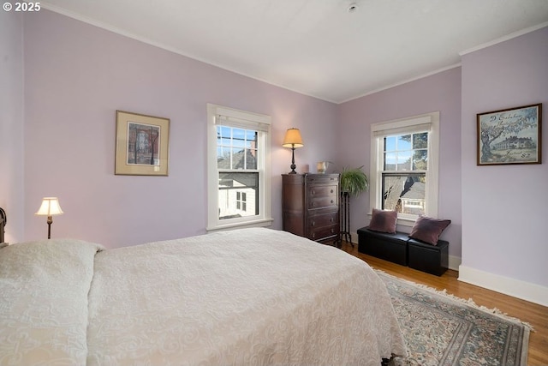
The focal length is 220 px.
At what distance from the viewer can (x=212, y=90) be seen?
9.62 feet

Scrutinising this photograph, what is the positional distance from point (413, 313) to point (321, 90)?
3.39 meters

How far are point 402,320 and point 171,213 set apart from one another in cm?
257

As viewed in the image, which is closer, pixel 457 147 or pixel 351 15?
pixel 351 15

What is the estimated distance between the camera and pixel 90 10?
2029 mm

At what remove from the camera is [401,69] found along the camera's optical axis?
3.16m

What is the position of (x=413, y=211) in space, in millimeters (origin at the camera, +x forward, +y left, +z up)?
(3592, -2233, -453)

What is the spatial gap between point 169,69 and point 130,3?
2.32ft

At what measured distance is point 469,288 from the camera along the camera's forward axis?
2549 mm

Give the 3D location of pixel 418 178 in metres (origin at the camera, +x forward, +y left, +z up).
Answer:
(3.53, -2.28, 0.07)

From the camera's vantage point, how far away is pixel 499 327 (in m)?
1.87

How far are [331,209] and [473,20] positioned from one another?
8.77 ft

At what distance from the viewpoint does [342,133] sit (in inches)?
177

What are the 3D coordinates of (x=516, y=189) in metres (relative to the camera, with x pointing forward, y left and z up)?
(2.37, -2.57, -0.07)

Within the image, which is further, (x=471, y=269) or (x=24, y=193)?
(x=471, y=269)

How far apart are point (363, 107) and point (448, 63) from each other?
1.35 meters

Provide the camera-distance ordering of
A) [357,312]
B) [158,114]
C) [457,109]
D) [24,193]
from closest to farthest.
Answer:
[357,312] → [24,193] → [158,114] → [457,109]

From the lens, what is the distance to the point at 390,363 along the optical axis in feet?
4.93

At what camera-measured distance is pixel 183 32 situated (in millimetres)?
2324

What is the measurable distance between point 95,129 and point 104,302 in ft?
6.29

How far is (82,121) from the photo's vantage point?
6.98ft

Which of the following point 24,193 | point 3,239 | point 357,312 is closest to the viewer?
point 357,312

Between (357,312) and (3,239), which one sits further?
(3,239)
